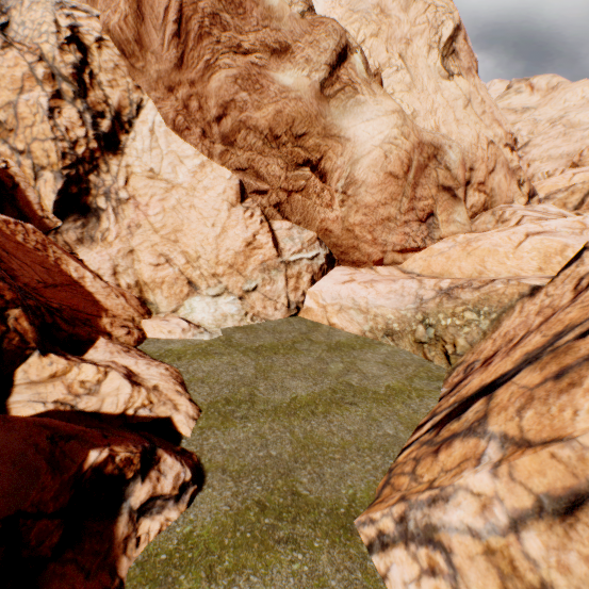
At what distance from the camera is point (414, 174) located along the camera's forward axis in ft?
52.2

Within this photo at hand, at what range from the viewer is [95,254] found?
12884 millimetres

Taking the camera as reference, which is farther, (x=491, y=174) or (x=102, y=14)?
(x=491, y=174)

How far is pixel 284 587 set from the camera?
15.3ft

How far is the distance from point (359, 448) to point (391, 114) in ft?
45.4

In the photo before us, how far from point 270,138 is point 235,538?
14.3m

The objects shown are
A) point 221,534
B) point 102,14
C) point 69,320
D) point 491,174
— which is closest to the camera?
point 221,534

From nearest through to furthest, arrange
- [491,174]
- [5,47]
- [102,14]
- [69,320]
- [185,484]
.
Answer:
[185,484], [69,320], [5,47], [102,14], [491,174]

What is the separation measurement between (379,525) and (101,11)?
21052 millimetres

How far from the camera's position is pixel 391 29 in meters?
20.0

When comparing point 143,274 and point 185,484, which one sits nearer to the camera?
point 185,484

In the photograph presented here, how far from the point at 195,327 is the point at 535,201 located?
25051mm

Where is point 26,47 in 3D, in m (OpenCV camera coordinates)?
(-10.19, -9.36, 13.02)

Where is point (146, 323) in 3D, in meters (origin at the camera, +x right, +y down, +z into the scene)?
(-5.03, 0.99, 11.47)

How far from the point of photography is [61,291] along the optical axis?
32.9 ft

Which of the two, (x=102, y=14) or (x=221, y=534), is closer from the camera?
(x=221, y=534)

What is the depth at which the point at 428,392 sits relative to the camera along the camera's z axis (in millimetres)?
9944

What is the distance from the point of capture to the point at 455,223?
17577mm

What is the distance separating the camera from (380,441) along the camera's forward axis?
7.90 m

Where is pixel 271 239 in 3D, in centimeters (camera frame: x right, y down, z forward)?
(-103, -239, 1489)

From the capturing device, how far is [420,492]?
5283mm

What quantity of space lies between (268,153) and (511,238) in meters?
10.8

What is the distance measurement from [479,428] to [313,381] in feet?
16.4
